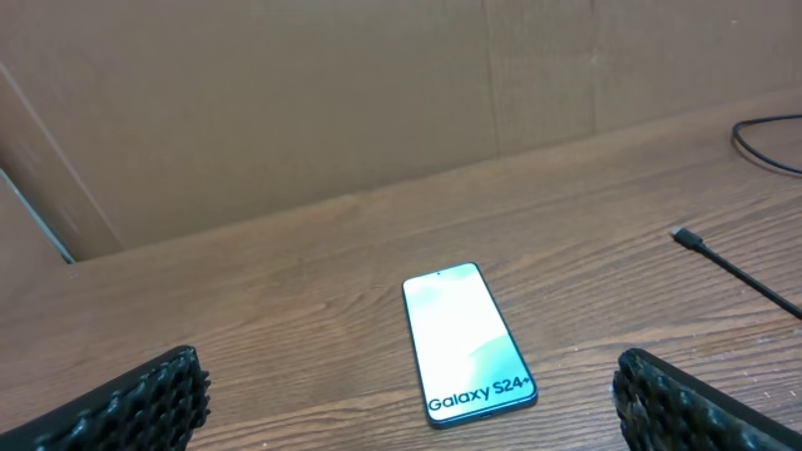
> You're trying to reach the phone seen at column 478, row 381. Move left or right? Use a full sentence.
With the gripper as reference, the phone seen at column 478, row 381 sits to the right.
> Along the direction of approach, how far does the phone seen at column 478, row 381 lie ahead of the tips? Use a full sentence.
Only counting the approach direction, the phone seen at column 478, row 381 is forward of the fingertip plane by 5.4 inches.
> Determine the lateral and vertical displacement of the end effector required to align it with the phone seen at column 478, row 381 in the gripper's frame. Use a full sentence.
In the gripper frame, pointing the fingers straight at the phone seen at column 478, row 381 calls for a shift of 2.1 inches to the right and 5.9 inches down.
